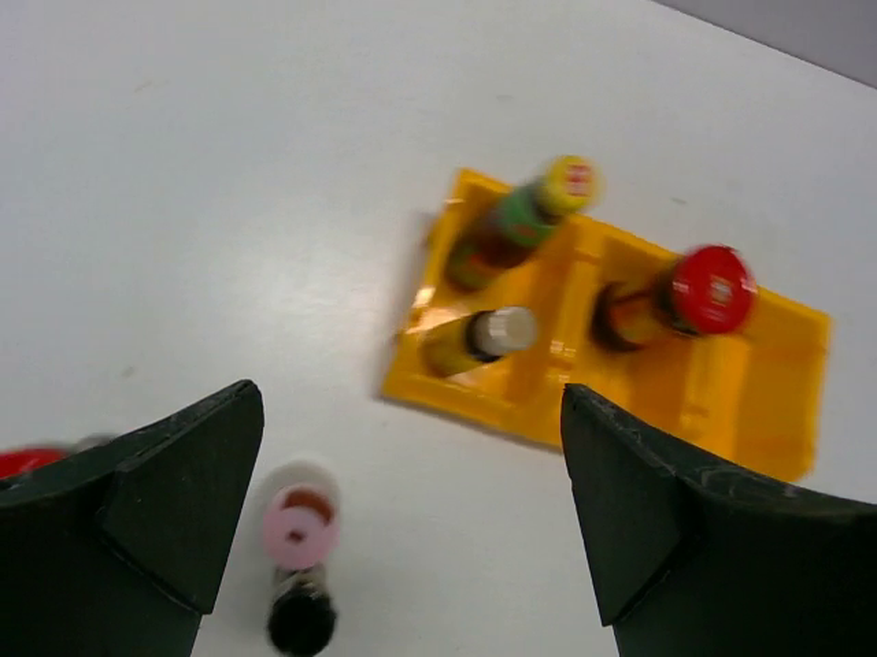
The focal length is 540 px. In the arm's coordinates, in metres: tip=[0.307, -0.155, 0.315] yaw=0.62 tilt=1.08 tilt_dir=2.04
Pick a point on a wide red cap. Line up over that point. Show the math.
Wide red cap: pixel (714, 284)
Spot straight below the gripper: (325, 417)
Gap right in the image ≈ 0.256 m
Gap up in the image ≈ 0.091 m
Image right, in the arm's axes = (cos(yaw), sin(yaw)) = (cos(0.62), sin(0.62)) = (0.814, 0.581)
Image up, in the arm's axes = (-sin(yaw), cos(yaw)) = (-0.581, 0.814)
Move = gap right × image right + gap up × image up = 0.256 × (0.814, 0.581) + 0.091 × (-0.581, 0.814) = (0.156, 0.223) m
Target = tip + move = (0.307, -0.155) + (0.156, 0.223) = (0.463, 0.068) m
Distance to move = √(0.156² + 0.223²) = 0.272 m
Already lined up (within 0.02 m)? 0.272 ≥ 0.02, so no
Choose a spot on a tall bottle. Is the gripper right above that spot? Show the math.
Tall bottle: pixel (510, 232)
Spot straight below the gripper: (325, 417)
Gap right in the image ≈ 0.103 m
Gap up in the image ≈ 0.116 m
Image right, in the arm's axes = (cos(yaw), sin(yaw)) = (cos(0.62), sin(0.62)) = (0.814, 0.581)
Image up, in the arm's axes = (-sin(yaw), cos(yaw)) = (-0.581, 0.814)
Move = gap right × image right + gap up × image up = 0.103 × (0.814, 0.581) + 0.116 × (-0.581, 0.814) = (0.016, 0.154) m
Target = tip + move = (0.307, -0.155) + (0.016, 0.154) = (0.323, -0.001) m
Distance to move = √(0.016² + 0.154²) = 0.155 m
Lined up (within 0.02 m)? 0.155 ≥ 0.02, so no
